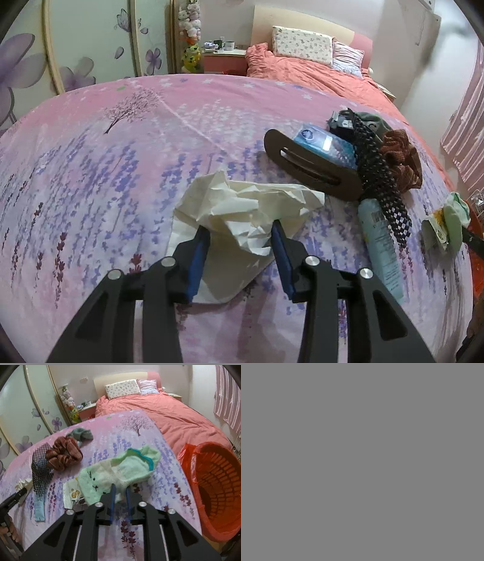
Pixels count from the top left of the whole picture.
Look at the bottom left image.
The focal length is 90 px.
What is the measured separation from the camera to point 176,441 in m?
0.536

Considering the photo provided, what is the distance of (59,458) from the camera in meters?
0.178

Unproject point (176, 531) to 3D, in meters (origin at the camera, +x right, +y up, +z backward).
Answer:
(0.036, -0.045, -0.041)

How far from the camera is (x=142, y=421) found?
277mm

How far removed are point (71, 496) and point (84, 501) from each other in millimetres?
28

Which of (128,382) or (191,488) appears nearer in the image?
(191,488)

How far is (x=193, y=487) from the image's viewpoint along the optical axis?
0.425 ft

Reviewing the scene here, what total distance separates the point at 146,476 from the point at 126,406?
1.304 m

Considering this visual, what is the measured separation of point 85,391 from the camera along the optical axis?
1.555 m

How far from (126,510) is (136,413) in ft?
1.093

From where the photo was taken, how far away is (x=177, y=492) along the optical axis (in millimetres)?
126

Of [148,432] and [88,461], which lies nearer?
[88,461]

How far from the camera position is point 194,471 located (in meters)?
0.147

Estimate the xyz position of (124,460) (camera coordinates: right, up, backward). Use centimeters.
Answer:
(0.5, 0.3, -13.8)

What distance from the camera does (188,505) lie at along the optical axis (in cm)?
10.8

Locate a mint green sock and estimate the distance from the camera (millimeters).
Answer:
(119, 470), 128 millimeters

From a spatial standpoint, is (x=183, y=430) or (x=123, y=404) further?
(x=123, y=404)

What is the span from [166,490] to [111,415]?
331mm

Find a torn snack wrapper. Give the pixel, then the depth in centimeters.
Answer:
[73,495], 13.0 centimeters

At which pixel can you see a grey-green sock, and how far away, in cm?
[82,434], 23.9 cm

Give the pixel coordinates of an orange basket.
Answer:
[220,486]
